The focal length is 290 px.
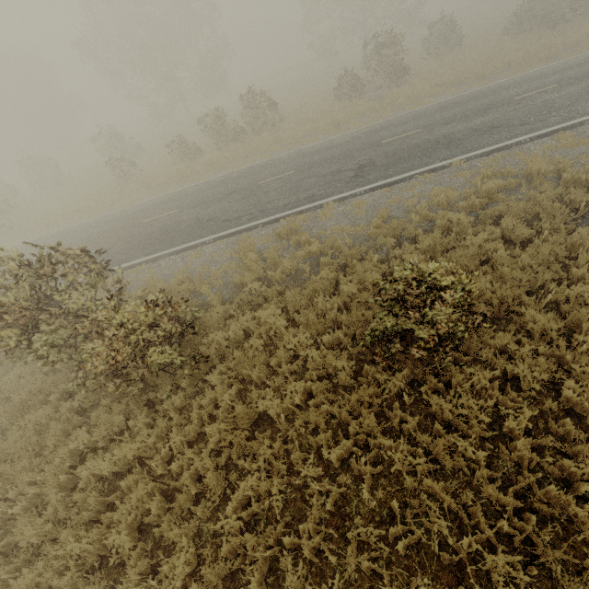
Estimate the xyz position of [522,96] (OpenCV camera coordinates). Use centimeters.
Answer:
(979, -853, 1266)

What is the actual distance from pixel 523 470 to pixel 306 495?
2.97 m

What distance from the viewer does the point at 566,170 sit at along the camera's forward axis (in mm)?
8078

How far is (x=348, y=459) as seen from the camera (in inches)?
185

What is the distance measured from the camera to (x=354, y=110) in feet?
61.4

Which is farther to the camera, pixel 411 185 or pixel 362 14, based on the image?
pixel 362 14

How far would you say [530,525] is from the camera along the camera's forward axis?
3408 millimetres

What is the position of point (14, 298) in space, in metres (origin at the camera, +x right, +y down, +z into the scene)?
(-6.27, 0.09, 6.59)

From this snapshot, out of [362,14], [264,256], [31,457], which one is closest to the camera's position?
[31,457]

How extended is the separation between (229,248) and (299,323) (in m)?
4.75

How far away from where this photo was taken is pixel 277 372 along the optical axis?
20.7 ft

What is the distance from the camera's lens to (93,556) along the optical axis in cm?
452

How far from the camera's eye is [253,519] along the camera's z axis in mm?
4461

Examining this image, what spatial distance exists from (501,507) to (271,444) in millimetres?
3308

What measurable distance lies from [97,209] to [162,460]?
19.3 m

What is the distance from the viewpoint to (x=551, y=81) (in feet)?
42.7

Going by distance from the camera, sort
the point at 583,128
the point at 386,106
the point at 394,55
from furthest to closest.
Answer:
the point at 394,55 > the point at 386,106 > the point at 583,128

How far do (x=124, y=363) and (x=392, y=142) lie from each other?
1316 cm

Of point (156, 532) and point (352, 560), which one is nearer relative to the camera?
point (352, 560)

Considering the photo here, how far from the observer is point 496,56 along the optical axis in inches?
754

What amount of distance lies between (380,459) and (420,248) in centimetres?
524

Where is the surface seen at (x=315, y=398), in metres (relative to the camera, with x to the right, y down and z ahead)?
(0.40, 1.98, 5.63)

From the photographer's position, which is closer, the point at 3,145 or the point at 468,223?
the point at 468,223
